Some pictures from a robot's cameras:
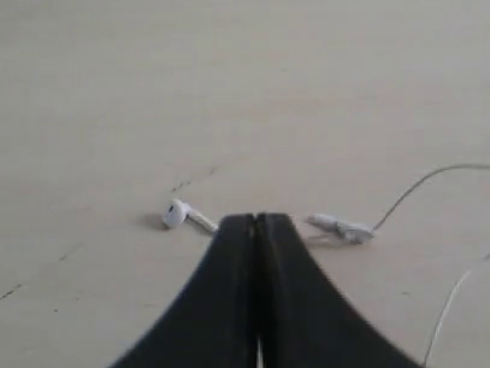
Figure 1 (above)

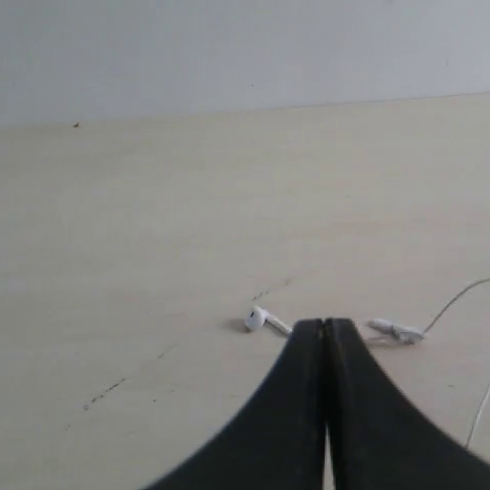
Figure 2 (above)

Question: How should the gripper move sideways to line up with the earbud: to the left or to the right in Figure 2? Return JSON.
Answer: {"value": "right"}

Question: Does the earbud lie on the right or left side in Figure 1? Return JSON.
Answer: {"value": "right"}

